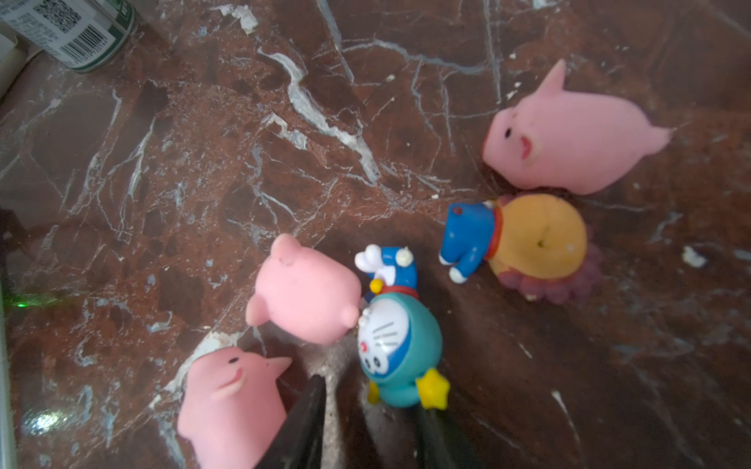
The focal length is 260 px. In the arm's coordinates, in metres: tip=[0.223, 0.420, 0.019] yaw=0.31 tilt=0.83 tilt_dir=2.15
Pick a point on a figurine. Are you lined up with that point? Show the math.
Figurine: pixel (569, 140)
Spot straight below the gripper: (366, 384)
Offset right in the image ≈ 0.074 m
Offset up in the image ≈ 0.072 m
Image right, in the arm's axes = (cos(yaw), sin(yaw)) = (cos(0.31), sin(0.31)) = (0.952, 0.305)
Image up, in the arm's axes = (-sin(yaw), cos(yaw)) = (-0.305, 0.952)
Move = offset right × image right + offset up × image up = 0.074 × (0.952, 0.305) + 0.072 × (-0.305, 0.952) = (0.048, 0.091) m
Target = tip + move = (0.223, 0.420) + (0.048, 0.091) = (0.271, 0.511) m
Distance to move = √(0.048² + 0.091²) = 0.103 m
Lined up (within 0.02 m)? 0.103 ≥ 0.02, so no
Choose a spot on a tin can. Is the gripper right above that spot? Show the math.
Tin can: pixel (82, 30)
Spot straight below the gripper: (366, 384)
Offset right in the image ≈ -0.214 m
Offset up in the image ≈ 0.224 m
Image right, in the arm's axes = (cos(yaw), sin(yaw)) = (cos(0.31), sin(0.31)) = (0.952, 0.305)
Image up, in the arm's axes = (-sin(yaw), cos(yaw)) = (-0.305, 0.952)
Move = offset right × image right + offset up × image up = -0.214 × (0.952, 0.305) + 0.224 × (-0.305, 0.952) = (-0.272, 0.148) m
Target = tip + move = (0.223, 0.420) + (-0.272, 0.148) = (-0.049, 0.568) m
Distance to move = √((-0.272)² + 0.148²) = 0.310 m
Lined up (within 0.02 m)? 0.310 ≥ 0.02, so no
